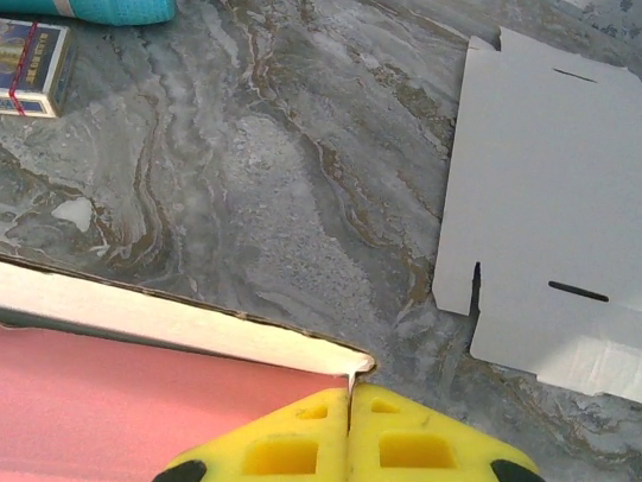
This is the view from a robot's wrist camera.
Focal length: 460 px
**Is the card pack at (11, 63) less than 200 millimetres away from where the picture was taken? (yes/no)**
no

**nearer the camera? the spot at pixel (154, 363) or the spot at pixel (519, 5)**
the spot at pixel (154, 363)

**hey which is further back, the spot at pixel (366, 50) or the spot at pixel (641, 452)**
the spot at pixel (366, 50)

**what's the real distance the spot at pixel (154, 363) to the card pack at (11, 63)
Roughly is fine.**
about 243 millimetres

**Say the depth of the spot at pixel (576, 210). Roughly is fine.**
about 311 millimetres

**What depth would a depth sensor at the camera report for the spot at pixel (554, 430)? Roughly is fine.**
about 251 millimetres

